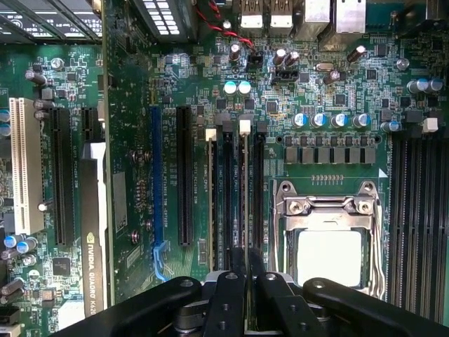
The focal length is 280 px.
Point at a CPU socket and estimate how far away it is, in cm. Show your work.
Location: (327, 243)
Opposite edges: (274, 239), (381, 239)
Size in the image = 381 − 274 = 107 px
Actual size ≈ 7.2 cm
Depth = focal length × actual size / size in the image = 280 × 7.2 / 107 = 18.8 cm
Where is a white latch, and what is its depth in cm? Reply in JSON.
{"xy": [243, 127], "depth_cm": 16.6}
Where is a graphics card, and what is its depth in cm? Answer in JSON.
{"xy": [92, 259], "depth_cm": 11.8}
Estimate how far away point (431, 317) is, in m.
0.191
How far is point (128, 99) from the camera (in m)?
0.133
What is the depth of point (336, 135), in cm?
18.5
